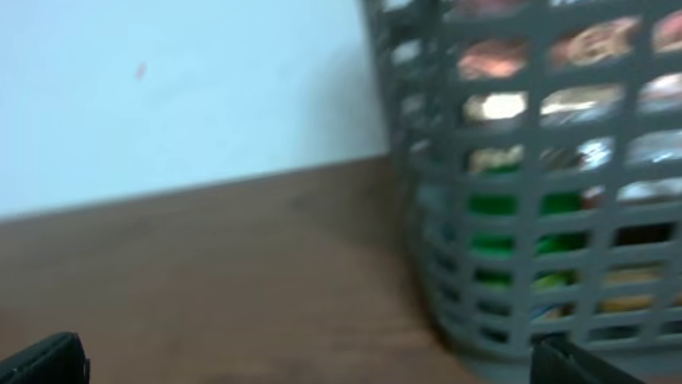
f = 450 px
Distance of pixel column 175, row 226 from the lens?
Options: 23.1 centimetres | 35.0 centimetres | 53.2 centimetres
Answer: 53.2 centimetres
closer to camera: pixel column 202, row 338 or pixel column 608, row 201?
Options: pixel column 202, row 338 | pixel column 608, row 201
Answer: pixel column 608, row 201
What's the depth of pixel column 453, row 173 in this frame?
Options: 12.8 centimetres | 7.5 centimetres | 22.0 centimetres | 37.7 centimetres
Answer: 22.0 centimetres
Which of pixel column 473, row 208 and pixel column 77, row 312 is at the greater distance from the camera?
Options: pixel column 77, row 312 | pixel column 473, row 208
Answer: pixel column 77, row 312
